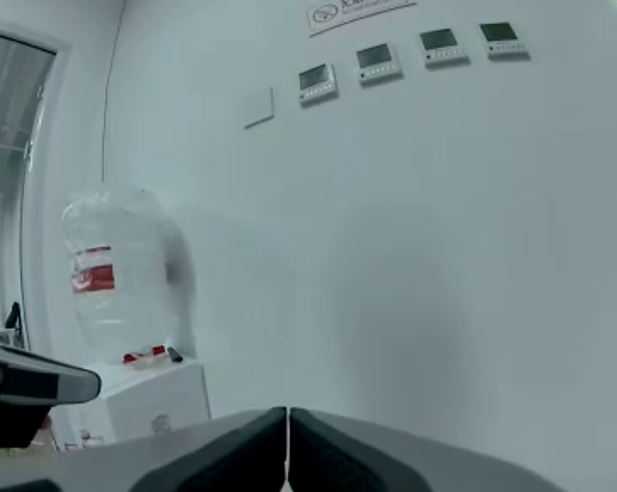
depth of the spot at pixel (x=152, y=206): 61 centimeters
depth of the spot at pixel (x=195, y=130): 71 centimeters
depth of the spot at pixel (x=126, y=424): 40 centimeters
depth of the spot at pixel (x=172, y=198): 73 centimeters
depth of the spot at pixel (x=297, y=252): 55 centimeters
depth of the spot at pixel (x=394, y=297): 46 centimeters
